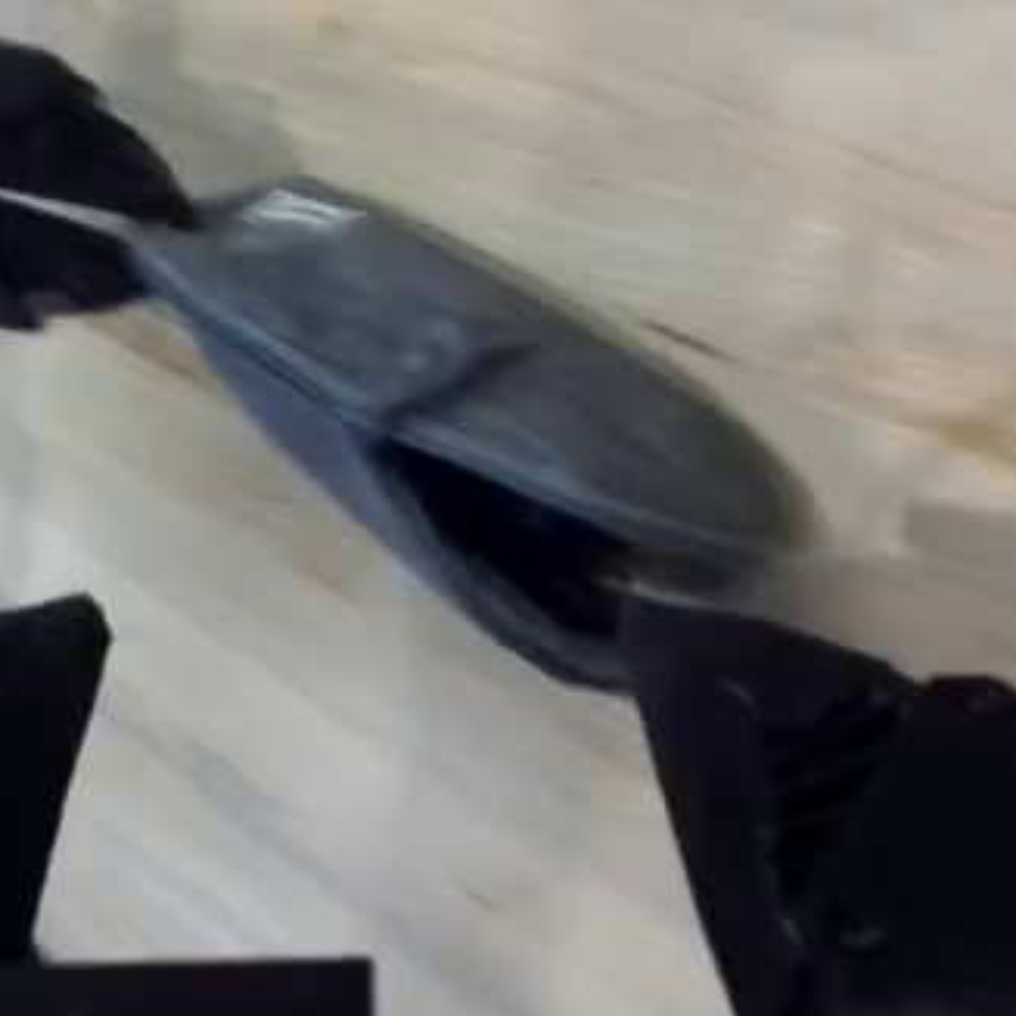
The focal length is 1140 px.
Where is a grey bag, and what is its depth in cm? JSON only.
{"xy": [539, 467], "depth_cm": 28.8}
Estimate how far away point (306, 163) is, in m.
0.422
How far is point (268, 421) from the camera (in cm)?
35.0
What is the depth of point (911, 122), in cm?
31.0
